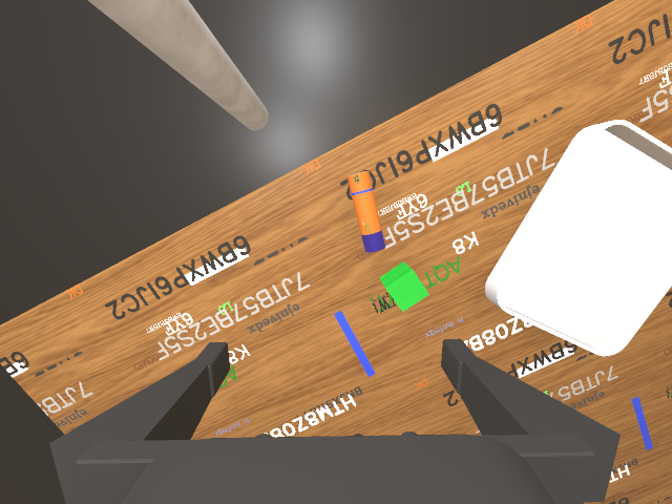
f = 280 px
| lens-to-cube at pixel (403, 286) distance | 23 cm |
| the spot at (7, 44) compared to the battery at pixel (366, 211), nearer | The battery at pixel (366, 211) |
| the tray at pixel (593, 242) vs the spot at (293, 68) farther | The spot at (293, 68) |
